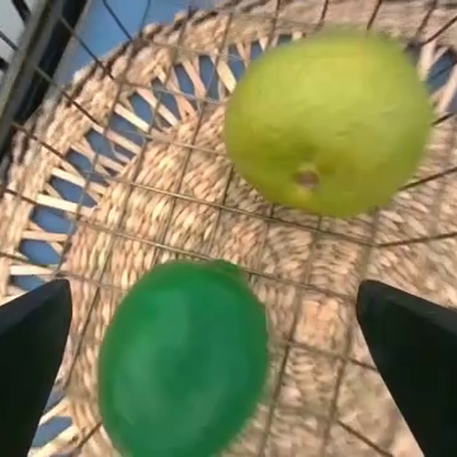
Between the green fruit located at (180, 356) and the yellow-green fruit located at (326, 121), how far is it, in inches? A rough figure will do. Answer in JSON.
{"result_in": 4}
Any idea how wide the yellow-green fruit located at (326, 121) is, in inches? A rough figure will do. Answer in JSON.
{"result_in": 3}
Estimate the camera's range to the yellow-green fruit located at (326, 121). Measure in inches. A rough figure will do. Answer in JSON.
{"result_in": 6}
